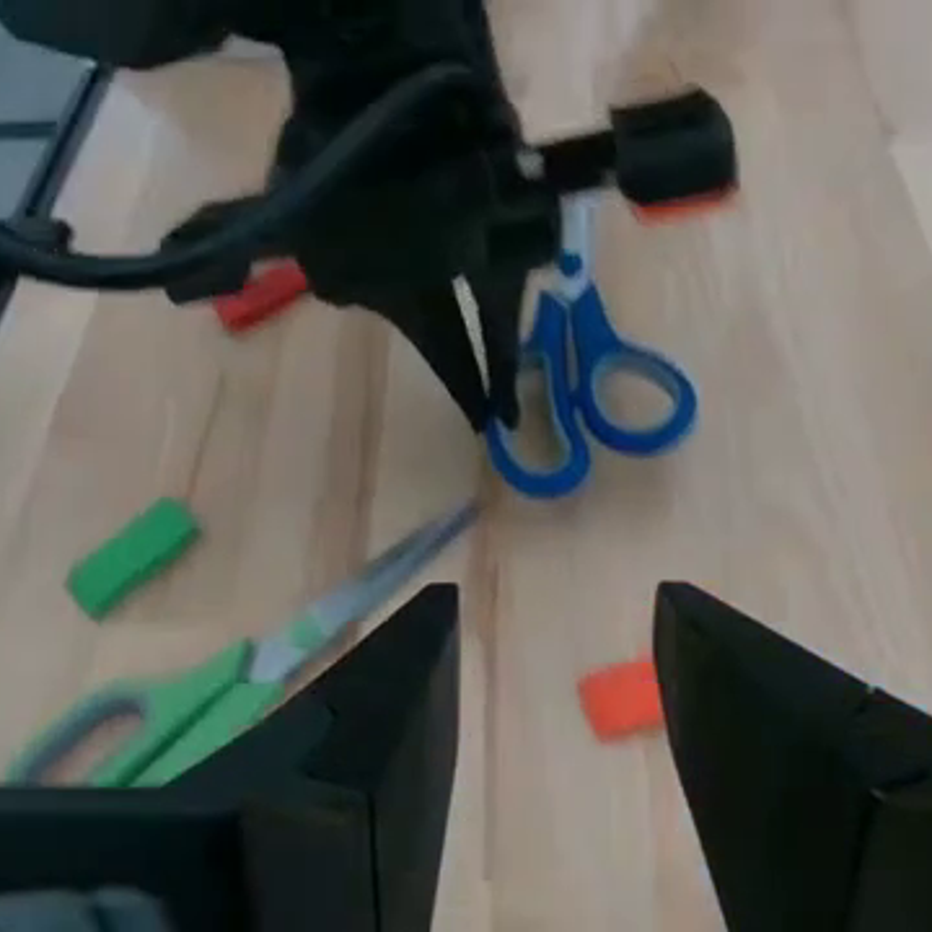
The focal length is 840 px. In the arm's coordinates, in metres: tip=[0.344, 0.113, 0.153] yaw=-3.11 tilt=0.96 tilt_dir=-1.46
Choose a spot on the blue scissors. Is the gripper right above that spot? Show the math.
Blue scissors: at (570, 319)
Spot straight below the gripper: (568, 847)
Error right in the image: about 0.012 m
Error up in the image: about 0.193 m
Image right, in the arm's axes = (cos(yaw), sin(yaw)) = (cos(-3.11), sin(-3.11)) = (-1.000, -0.032)
Image up, in the arm's axes = (-sin(yaw), cos(yaw)) = (0.032, -1.000)
Move = error right * image right + error up * image up = 0.012 * (-1.000, -0.032) + 0.193 * (0.032, -1.000) = (-0.006, -0.193) m
New position = tip + move = (0.344, 0.113) + (-0.006, -0.193) = (0.338, -0.080) m
Length of the move = sqrt((-0.006)^2 + (-0.193)^2) = 0.193 m
Lined up (within 0.02 m)? 0.193 >= 0.02, so no
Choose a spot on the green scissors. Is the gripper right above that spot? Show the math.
Green scissors: at (198, 708)
Spot straight below the gripper: (568, 847)
Error right in the image: about -0.116 m
Error up in the image: about 0.041 m
Image right, in the arm's axes = (cos(yaw), sin(yaw)) = (cos(-3.11), sin(-3.11)) = (-1.000, -0.032)
Image up, in the arm's axes = (-sin(yaw), cos(yaw)) = (0.032, -1.000)
Move = error right * image right + error up * image up = -0.116 * (-1.000, -0.032) + 0.041 * (0.032, -1.000) = (0.117, -0.037) m
New position = tip + move = (0.344, 0.113) + (0.117, -0.037) = (0.461, 0.076) m
Length of the move = sqrt(0.117^2 + (-0.037)^2) = 0.123 m
Lined up (within 0.02 m)? 0.123 >= 0.02, so no
